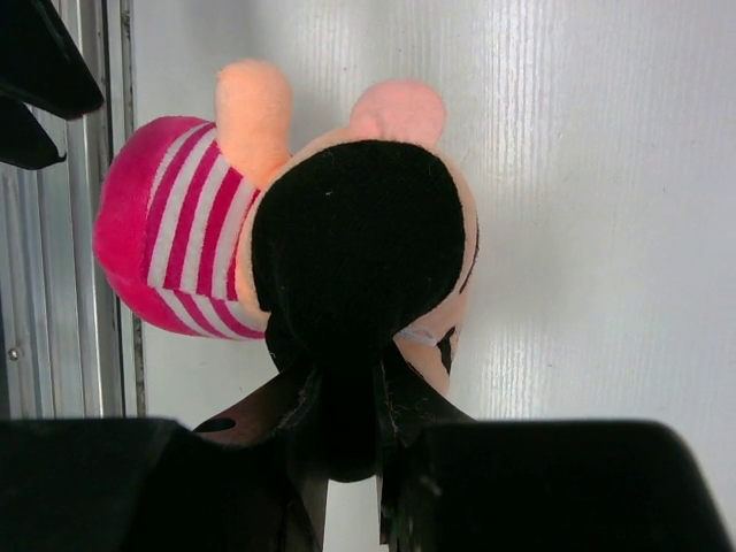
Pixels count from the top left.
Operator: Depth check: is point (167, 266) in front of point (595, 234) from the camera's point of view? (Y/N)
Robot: Y
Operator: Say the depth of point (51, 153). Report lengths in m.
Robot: 0.179m
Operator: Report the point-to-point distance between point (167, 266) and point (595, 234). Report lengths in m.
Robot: 0.226m
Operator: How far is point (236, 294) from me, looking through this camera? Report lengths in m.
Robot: 0.159m
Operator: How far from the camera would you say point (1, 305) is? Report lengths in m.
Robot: 0.363m
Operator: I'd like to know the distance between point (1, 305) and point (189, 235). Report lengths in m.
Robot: 0.314m
